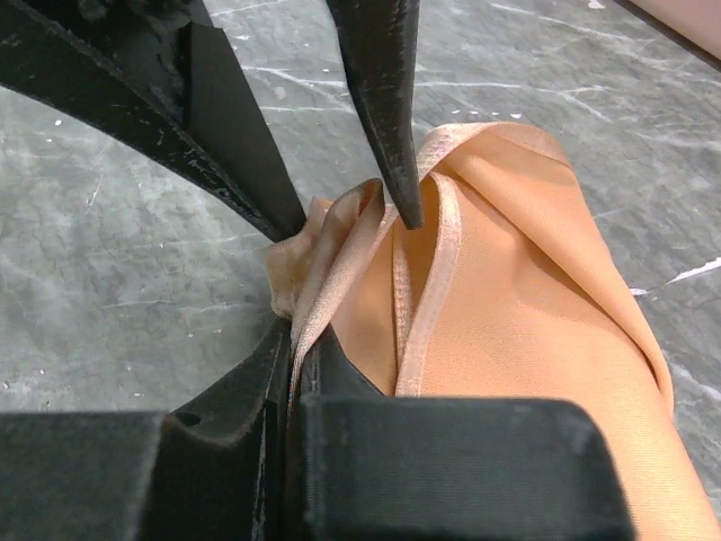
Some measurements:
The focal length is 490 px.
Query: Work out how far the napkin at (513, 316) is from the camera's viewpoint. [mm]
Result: 163
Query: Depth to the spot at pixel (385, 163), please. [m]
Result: 0.11
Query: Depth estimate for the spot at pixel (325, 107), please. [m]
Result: 0.23
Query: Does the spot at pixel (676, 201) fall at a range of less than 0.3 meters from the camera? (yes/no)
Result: yes
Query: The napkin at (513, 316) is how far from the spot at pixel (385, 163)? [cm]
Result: 8
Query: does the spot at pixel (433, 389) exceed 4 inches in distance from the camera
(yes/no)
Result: yes
